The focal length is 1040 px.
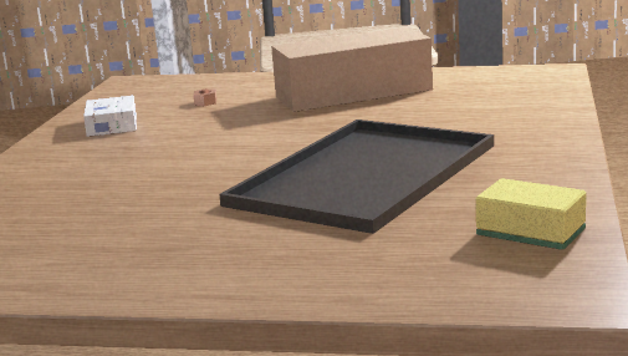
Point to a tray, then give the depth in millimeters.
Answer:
(358, 174), 1186 millimeters

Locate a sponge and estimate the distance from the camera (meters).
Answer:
(531, 213), 0.967 meters

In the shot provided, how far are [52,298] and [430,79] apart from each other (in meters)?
0.736

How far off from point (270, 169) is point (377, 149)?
14.7 cm

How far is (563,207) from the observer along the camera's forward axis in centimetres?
95.5

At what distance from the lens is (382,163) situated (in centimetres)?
121.6

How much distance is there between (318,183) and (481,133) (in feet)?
0.731

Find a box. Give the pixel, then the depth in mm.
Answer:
[352,69], 1465 mm

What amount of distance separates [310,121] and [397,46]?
0.578 feet

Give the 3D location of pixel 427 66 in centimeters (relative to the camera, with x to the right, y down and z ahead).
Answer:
(16.2, -16.0, 149.8)

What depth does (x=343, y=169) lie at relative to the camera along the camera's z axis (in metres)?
1.206

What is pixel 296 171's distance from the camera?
1214 millimetres

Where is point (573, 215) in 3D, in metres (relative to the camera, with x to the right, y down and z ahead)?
(0.241, 0.035, 0.970)

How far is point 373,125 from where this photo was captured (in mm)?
1335

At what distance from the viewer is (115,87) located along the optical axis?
1667mm

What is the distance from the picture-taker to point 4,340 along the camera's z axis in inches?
36.58

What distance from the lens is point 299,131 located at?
1.371m
